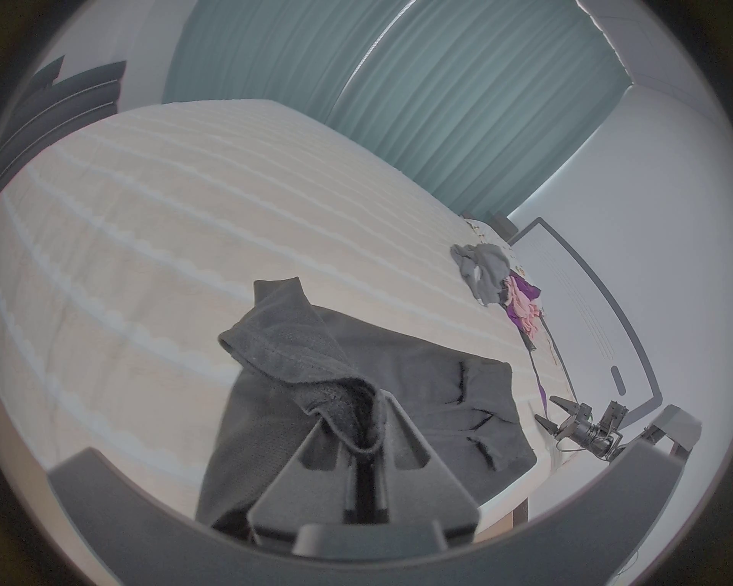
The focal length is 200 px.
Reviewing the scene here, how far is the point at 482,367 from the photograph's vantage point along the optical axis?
0.296 metres

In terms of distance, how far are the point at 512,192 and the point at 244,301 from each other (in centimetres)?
202.7

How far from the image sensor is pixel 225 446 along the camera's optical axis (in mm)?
94

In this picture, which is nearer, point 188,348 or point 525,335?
point 188,348

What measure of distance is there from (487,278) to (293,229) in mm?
493

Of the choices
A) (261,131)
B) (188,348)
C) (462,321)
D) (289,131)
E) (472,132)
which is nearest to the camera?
(188,348)

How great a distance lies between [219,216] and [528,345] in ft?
2.827

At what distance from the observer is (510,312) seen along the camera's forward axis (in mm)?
607

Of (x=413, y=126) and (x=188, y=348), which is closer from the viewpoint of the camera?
(x=188, y=348)

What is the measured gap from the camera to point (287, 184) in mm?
315

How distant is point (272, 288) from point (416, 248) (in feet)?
1.155

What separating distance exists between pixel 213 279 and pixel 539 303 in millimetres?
937

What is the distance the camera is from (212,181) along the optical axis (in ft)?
0.711

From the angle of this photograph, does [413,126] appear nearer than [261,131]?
No

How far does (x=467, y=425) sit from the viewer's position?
212mm

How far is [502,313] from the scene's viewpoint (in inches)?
22.65

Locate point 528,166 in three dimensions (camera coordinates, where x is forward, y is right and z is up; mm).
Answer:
(1146, 1327, 1044)

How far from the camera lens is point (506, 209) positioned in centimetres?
148.2

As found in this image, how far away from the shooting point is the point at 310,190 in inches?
13.51

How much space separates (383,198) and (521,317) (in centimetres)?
63.9

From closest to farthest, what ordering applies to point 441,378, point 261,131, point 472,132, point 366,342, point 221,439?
1. point 221,439
2. point 366,342
3. point 441,378
4. point 261,131
5. point 472,132

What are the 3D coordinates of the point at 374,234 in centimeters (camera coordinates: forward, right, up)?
(37.3, 1.6, 11.6)

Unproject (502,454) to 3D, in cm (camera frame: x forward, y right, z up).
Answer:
(20.2, 20.1, -23.7)
